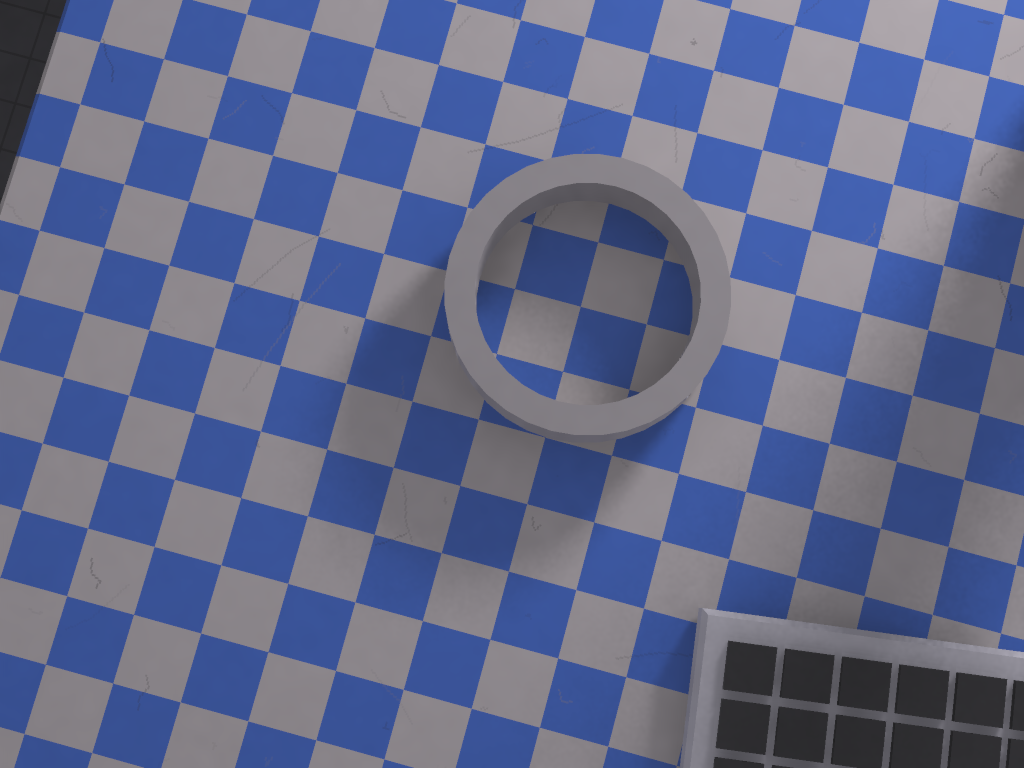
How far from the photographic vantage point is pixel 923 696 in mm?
522

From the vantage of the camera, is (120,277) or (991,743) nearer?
(991,743)

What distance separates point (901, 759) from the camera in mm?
520

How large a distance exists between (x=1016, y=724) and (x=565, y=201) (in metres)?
0.232

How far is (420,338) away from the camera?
1.825 feet

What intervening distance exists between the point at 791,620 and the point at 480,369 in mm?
133

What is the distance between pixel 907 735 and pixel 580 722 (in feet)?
0.353

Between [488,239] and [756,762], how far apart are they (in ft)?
0.638

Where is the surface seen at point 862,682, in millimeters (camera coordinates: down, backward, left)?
(98, -523, -115)

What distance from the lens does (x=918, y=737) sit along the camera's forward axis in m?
0.521

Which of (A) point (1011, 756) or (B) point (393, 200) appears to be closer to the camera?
(A) point (1011, 756)

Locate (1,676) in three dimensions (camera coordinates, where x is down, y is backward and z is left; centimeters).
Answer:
(9.9, -54.0, 17.3)

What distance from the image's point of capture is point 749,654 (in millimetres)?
524

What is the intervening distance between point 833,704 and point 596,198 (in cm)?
19.0

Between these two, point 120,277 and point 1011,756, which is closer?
point 1011,756

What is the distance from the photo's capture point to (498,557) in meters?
0.546

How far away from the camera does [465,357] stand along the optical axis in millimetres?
531

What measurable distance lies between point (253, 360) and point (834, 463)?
0.672 ft

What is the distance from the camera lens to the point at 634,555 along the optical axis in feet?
1.791

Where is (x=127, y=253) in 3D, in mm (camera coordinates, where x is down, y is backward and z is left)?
(-46, -560, 135)

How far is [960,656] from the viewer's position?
0.527 m
